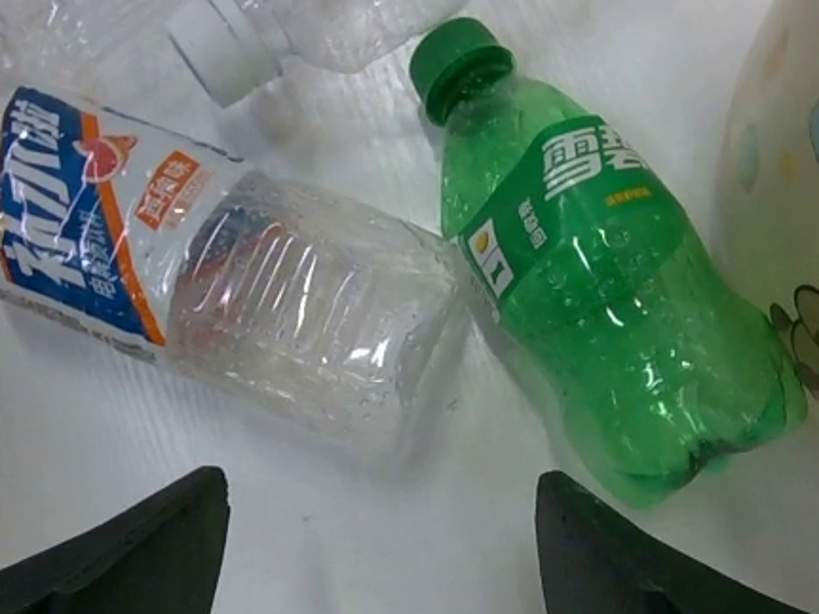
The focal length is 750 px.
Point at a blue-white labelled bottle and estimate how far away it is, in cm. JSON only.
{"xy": [162, 244], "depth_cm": 19.5}
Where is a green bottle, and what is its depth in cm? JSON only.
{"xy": [616, 322], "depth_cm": 19.1}
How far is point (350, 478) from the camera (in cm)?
25.0
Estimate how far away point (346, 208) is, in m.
0.22
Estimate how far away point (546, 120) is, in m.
0.20
